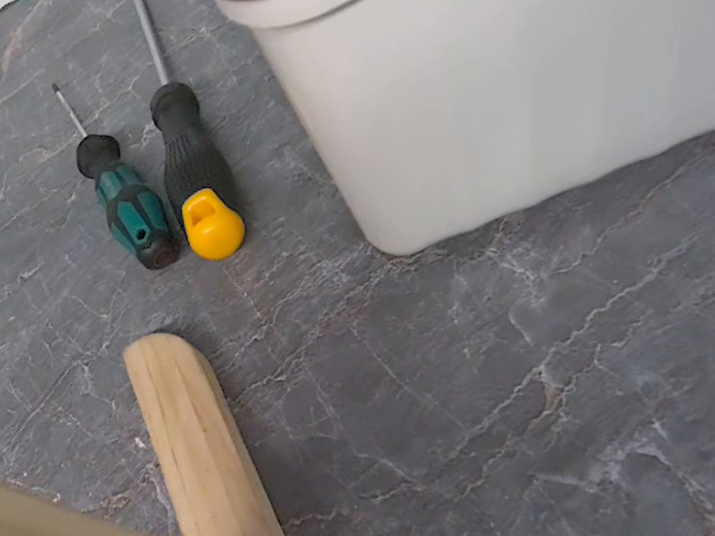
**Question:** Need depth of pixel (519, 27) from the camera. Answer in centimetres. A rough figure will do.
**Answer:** 20 cm.

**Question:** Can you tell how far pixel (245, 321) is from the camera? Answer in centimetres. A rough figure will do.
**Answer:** 28 cm.

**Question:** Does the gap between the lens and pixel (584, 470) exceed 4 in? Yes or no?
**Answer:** Yes.

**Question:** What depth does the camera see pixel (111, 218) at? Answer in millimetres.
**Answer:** 295 mm.

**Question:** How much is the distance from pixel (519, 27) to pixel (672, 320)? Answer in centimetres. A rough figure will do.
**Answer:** 10 cm.

